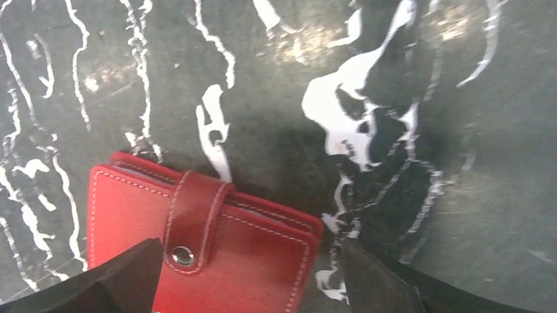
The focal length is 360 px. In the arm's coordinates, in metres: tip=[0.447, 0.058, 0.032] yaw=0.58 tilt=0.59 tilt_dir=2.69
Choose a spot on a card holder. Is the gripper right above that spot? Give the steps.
Card holder: at (238, 240)
Where the gripper would land: (251, 244)
Gap right in the picture: about -0.005 m
Gap up in the picture: about 0.001 m
Picture right, in the arm's axes = (cos(yaw), sin(yaw)) = (cos(0.58), sin(0.58)) = (0.836, 0.548)
Picture up, in the arm's axes = (-sin(yaw), cos(yaw)) = (-0.548, 0.836)
Move = gap right * picture right + gap up * picture up = -0.005 * (0.836, 0.548) + 0.001 * (-0.548, 0.836) = (-0.005, -0.002) m
Goal = tip + move = (0.447, 0.058) + (-0.005, -0.002) = (0.442, 0.056) m
Distance to move = sqrt((-0.005)^2 + (-0.002)^2) = 0.005 m
Lined up (within 0.02 m)? 0.005 < 0.02, so yes
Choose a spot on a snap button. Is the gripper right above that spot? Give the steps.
Snap button: at (183, 257)
Where the gripper would land: (251, 244)
Gap right in the picture: about -0.028 m
Gap up in the picture: about -0.008 m
Picture right, in the arm's axes = (cos(yaw), sin(yaw)) = (cos(0.58), sin(0.58)) = (0.836, 0.548)
Picture up, in the arm's axes = (-sin(yaw), cos(yaw)) = (-0.548, 0.836)
Move = gap right * picture right + gap up * picture up = -0.028 * (0.836, 0.548) + (-0.008) * (-0.548, 0.836) = (-0.019, -0.022) m
Goal = tip + move = (0.447, 0.058) + (-0.019, -0.022) = (0.428, 0.036) m
Distance to move = sqrt((-0.019)^2 + (-0.022)^2) = 0.029 m
Lined up (within 0.02 m)? 0.029 >= 0.02, so no
